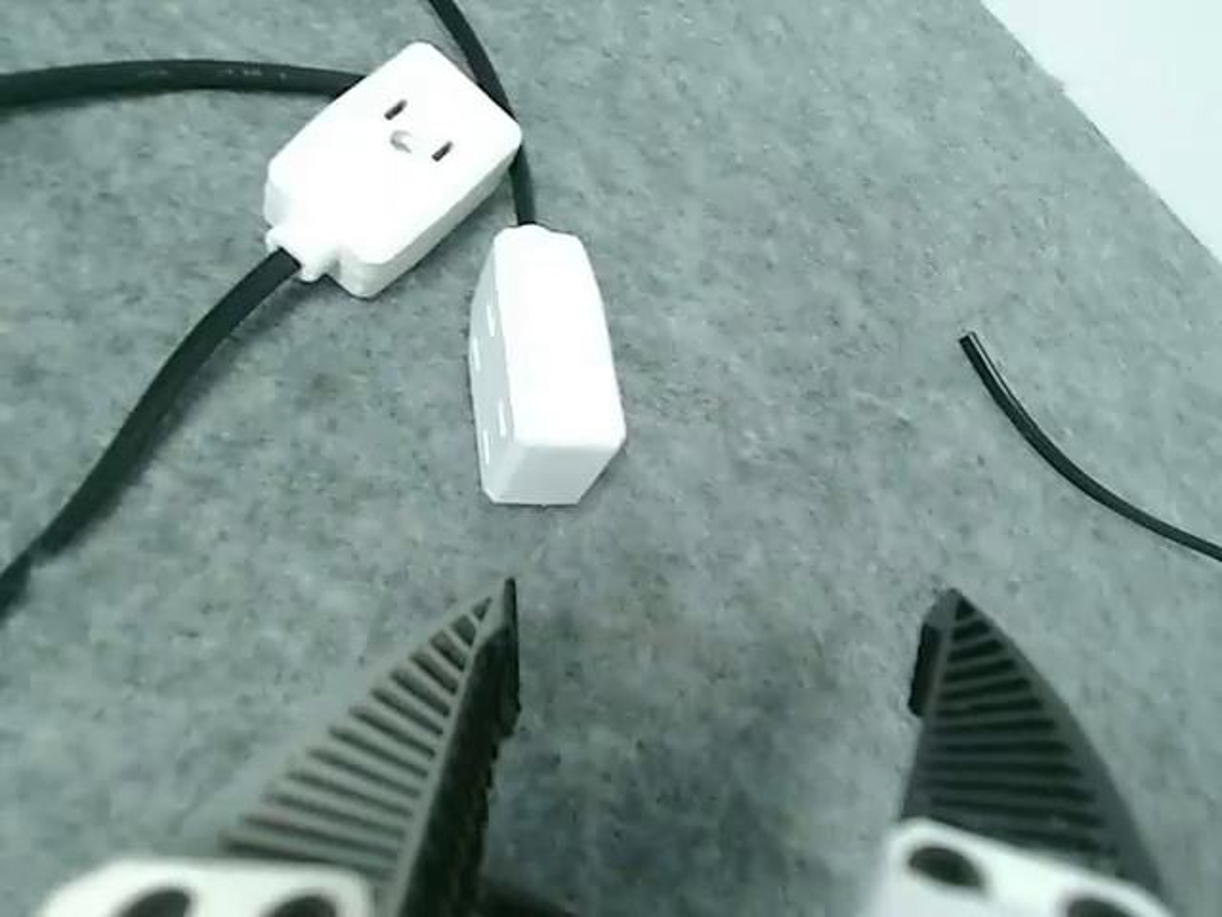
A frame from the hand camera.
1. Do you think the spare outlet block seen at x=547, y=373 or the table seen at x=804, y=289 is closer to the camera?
spare outlet block
